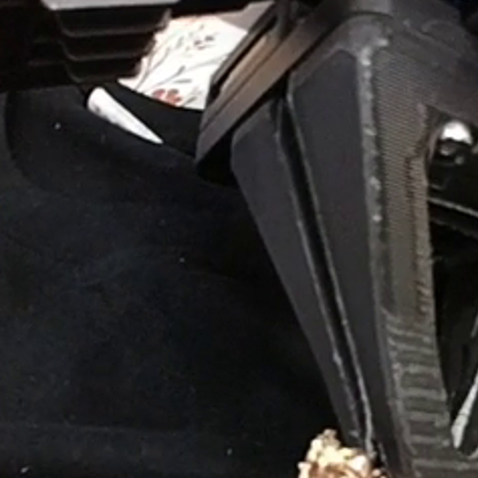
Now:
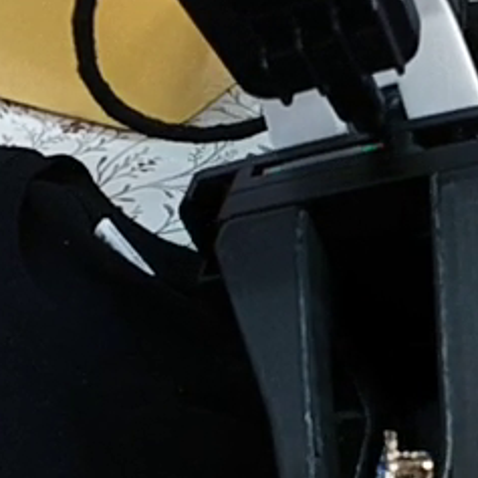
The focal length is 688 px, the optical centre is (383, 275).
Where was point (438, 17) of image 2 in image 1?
out of view
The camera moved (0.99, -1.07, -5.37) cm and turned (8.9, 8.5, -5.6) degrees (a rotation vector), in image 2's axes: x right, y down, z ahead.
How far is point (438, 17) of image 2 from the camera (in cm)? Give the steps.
In image 1: out of view, so can't triangulate
Estimated depth: about 14.2 cm
